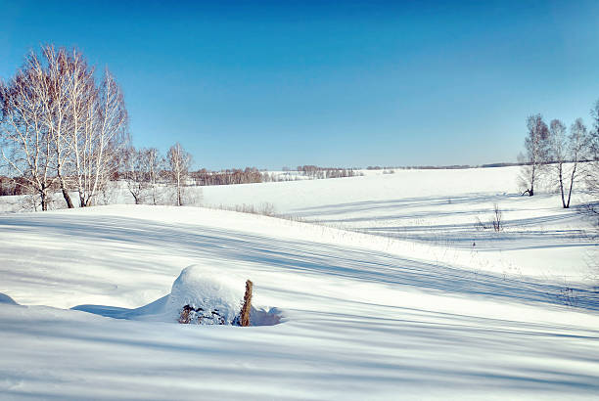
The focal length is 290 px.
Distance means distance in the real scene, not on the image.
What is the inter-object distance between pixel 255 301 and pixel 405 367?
191cm

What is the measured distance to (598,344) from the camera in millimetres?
2580

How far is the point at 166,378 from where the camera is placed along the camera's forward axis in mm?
1215

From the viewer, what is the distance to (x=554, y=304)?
6.35 meters

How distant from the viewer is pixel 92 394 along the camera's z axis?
1039 mm

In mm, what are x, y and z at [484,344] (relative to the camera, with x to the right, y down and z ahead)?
(1372, 1068, 2150)

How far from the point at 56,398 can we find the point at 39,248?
5.01 metres

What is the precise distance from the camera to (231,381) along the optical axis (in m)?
1.23

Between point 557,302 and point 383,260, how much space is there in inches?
158

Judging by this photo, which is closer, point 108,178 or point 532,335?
point 532,335

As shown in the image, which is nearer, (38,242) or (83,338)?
(83,338)

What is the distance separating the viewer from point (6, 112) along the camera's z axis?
12727 mm

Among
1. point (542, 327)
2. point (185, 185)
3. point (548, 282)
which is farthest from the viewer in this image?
point (185, 185)

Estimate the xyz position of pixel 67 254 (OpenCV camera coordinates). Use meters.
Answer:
(-3.67, 0.86, 4.59)

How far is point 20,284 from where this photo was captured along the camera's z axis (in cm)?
351

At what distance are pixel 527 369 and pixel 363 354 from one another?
982mm

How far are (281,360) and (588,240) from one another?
1982cm

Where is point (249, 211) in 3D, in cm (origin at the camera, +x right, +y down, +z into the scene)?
(-307, 68, 1767)

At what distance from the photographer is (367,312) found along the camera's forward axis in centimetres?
320

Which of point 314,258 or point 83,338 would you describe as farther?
point 314,258

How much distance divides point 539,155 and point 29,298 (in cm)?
3884

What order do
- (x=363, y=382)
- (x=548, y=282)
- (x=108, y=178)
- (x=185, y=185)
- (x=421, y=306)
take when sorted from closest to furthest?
1. (x=363, y=382)
2. (x=421, y=306)
3. (x=548, y=282)
4. (x=108, y=178)
5. (x=185, y=185)

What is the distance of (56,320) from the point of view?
5.44 feet
